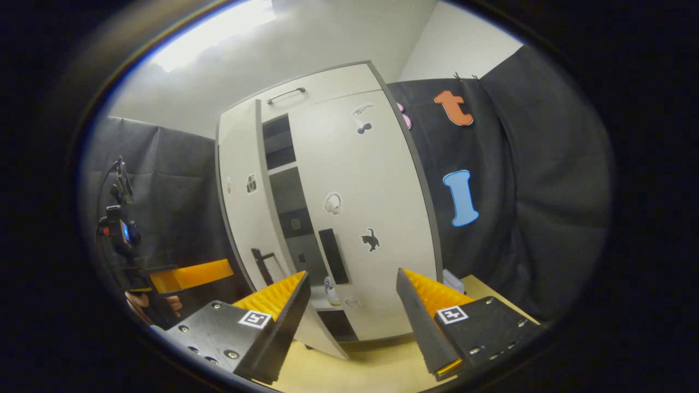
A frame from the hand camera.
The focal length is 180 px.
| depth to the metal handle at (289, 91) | 377 millimetres |
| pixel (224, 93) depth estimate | 1071 millimetres |
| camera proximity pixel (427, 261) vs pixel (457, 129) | pixel (427, 261) |
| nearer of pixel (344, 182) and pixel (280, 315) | pixel (280, 315) |
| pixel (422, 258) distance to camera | 352 millimetres |
